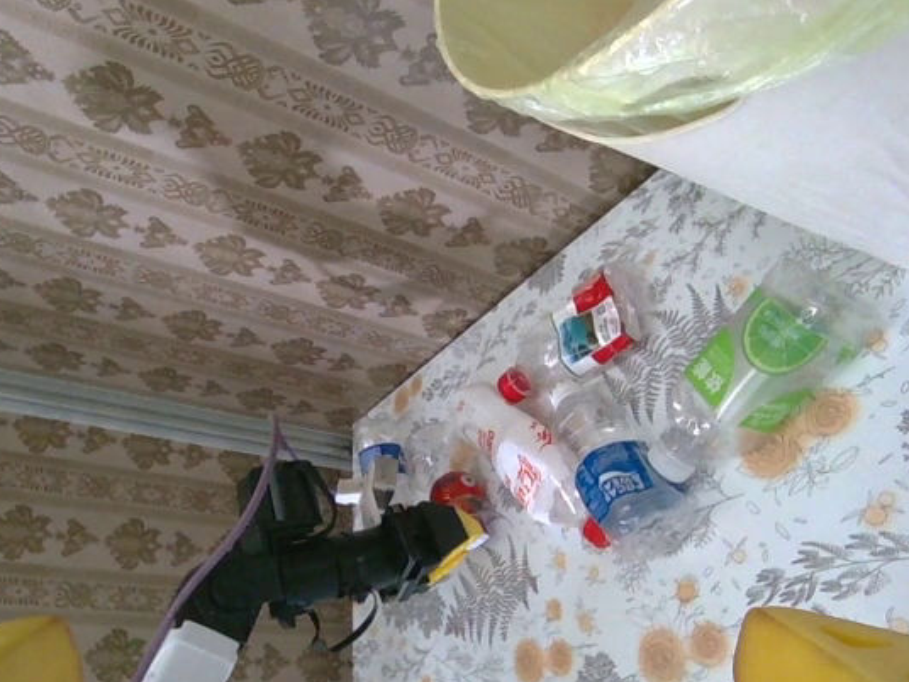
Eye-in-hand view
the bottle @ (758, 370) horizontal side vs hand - Right
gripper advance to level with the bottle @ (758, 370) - 0.297 m
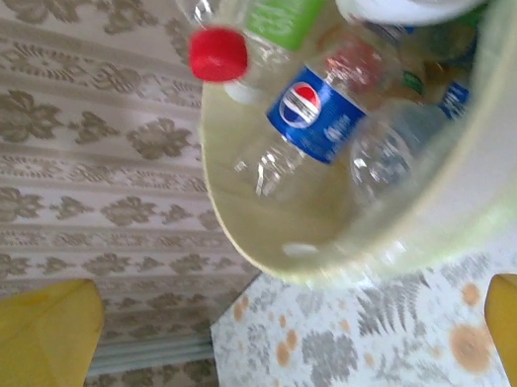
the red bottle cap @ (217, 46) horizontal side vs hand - Left
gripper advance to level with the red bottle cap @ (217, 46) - 0.132 m
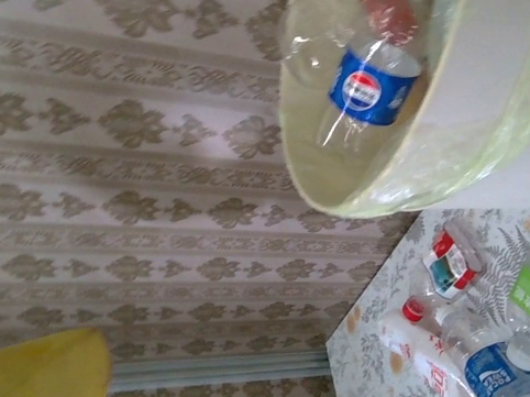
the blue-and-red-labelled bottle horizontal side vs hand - Right
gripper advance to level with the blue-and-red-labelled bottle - 0.212 m
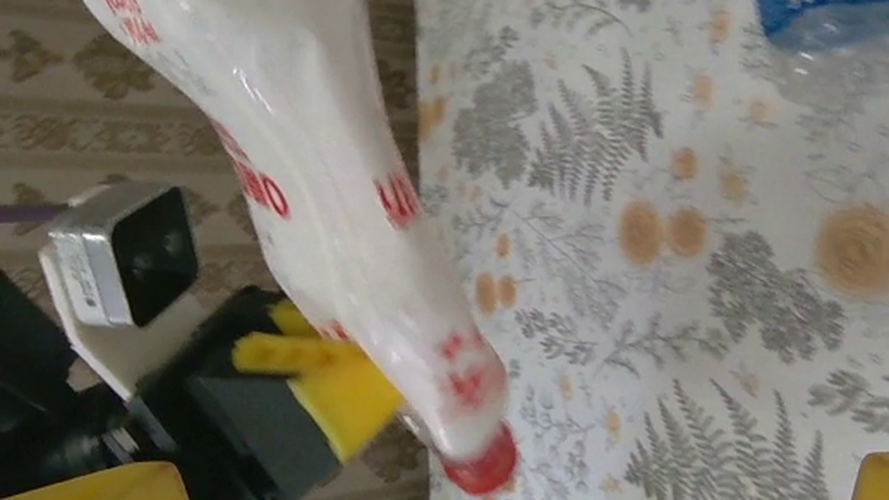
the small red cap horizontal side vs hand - Left
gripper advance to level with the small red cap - 0.116 m
